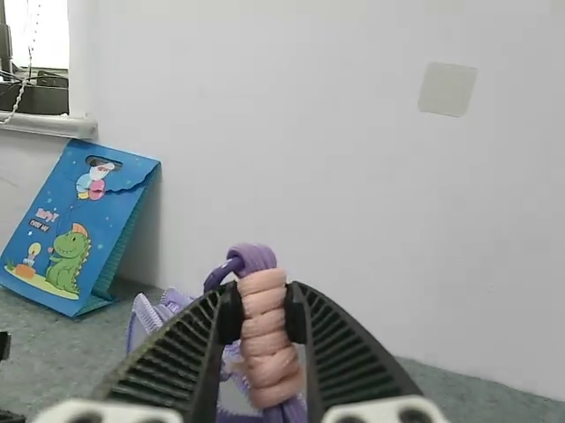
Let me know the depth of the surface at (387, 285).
around 555mm
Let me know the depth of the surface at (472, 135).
around 482mm
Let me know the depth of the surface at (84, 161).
around 680mm
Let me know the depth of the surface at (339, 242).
around 568mm
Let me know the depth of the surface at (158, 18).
around 607mm
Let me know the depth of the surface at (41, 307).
around 593mm
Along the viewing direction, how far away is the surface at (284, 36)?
around 543mm
